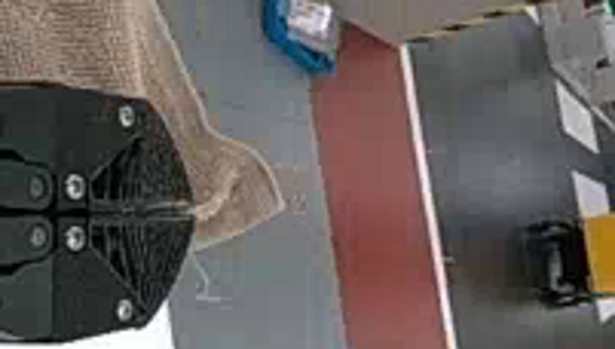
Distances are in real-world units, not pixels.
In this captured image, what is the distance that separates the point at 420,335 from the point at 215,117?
4.352ft

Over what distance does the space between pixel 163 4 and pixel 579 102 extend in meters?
6.57

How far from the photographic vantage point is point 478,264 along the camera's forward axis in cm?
344.7

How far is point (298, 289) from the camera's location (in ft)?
6.70

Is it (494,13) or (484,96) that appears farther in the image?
(484,96)

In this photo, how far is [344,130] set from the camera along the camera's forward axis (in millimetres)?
2509

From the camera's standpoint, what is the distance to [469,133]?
12.360ft

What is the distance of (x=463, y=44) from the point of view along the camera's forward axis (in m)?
4.01

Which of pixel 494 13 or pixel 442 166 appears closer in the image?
pixel 494 13

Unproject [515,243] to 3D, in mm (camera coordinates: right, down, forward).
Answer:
(1331, 440, 4084)

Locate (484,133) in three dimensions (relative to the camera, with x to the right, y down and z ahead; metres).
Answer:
(1.099, -0.255, 4.002)

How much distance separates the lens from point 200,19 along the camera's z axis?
1.95m

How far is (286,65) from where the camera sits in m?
2.26

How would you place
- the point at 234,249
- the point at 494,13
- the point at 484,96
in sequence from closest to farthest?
the point at 234,249 → the point at 494,13 → the point at 484,96

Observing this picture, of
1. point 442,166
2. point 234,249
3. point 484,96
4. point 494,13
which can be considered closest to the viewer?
point 234,249

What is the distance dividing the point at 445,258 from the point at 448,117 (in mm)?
837

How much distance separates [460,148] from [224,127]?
196.7cm

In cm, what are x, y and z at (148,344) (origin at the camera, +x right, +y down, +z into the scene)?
(-11.3, 12.4, 50.1)

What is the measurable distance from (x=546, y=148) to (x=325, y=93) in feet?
11.55

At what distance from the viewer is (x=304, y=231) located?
7.010 feet

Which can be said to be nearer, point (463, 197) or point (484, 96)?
point (463, 197)

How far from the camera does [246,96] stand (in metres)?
2.04

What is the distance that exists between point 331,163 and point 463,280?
1199mm
